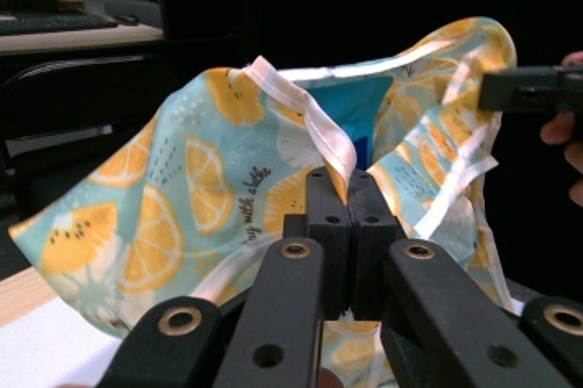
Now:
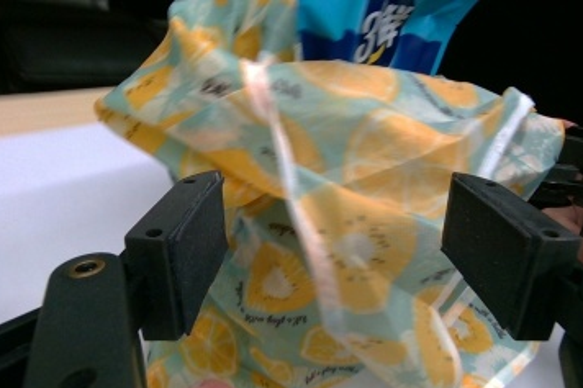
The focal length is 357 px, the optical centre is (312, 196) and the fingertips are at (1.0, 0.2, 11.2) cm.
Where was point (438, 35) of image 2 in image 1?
[360, 133]
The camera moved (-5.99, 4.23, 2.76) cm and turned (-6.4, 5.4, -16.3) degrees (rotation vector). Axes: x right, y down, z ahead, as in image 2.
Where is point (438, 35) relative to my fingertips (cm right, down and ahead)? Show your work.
Match in image 1: (360, 133)
Lens distortion: small
Corrected for the turn = (360, 133) rotated by (6.4, -5.4, 16.3) degrees = (349, 104)
Parallax in x = 349 − 438 = -89 px
Pixels from centre = 349 − 312 = 37 px
Depth = (focal length × move right − pixels from centre × move ahead) ÷ parallax = (357 × (-5.99) − 37 × 2.76) ÷ (-89) = (-2138.43 − 102.12) ÷ (-89) = -2240.55 ÷ (-89) = 25.2 cm
Right of the camera = (x − centre x) × depth ÷ focal length = (438 − 312) × 25.2 ÷ 357 = 8.9 cm
Down from the camera = (y − centre y) × depth ÷ focal length = (35 − 196) × 25.2 ÷ 357 = -11.4 cm
Offset = (right, down, depth) − fingertips = (8.9, -11.4, 25.2) − (1.0, 0.2, 11.2) = (7.9, -11.6, 14.0) cm
Between the fingers? no
